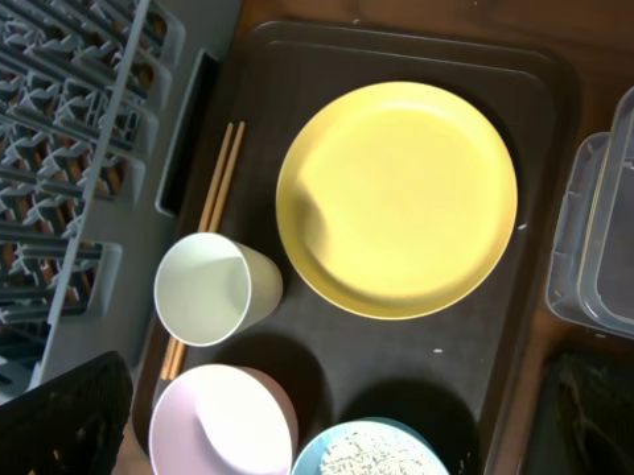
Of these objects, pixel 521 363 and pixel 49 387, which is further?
pixel 521 363

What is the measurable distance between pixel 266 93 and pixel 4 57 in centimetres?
27.3

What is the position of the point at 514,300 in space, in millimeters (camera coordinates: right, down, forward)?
(147, 47, 311)

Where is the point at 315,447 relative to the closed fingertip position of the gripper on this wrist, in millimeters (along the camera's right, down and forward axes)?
(-5, 116, 212)

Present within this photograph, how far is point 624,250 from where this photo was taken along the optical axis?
0.288 metres

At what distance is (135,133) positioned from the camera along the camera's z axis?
13.64 inches

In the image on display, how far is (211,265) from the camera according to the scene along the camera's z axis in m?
0.343

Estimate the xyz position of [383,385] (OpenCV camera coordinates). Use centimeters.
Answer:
(5.3, 11.7, 33.5)

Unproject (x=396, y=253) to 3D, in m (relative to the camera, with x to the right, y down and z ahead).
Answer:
(0.064, 0.013, 0.339)

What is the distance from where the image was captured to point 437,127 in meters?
0.335

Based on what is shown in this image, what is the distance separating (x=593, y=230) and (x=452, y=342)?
5.60 inches

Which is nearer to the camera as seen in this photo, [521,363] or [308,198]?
[521,363]

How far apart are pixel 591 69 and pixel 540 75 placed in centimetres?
3.6

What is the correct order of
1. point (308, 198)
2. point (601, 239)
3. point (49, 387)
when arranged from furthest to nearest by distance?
point (308, 198), point (601, 239), point (49, 387)

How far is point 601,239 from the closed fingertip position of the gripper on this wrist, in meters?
0.189

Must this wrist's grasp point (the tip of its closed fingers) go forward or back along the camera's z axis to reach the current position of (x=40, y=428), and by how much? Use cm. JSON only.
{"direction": "back", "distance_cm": 2.4}

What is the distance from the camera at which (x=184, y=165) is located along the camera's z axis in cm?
39.6

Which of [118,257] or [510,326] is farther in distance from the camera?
[118,257]

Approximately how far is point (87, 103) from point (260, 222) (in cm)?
22.4

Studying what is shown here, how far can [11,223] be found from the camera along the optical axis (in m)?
0.444

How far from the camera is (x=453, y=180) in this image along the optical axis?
33.0 centimetres

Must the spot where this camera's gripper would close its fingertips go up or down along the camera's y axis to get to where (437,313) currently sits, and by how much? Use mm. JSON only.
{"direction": "down", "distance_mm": 24}

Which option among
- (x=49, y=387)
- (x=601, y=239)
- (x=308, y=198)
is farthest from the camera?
(x=308, y=198)

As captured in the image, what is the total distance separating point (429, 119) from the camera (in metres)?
0.337

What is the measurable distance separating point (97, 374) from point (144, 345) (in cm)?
34.5

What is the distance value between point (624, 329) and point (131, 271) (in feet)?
1.153

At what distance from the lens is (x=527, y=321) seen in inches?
12.08
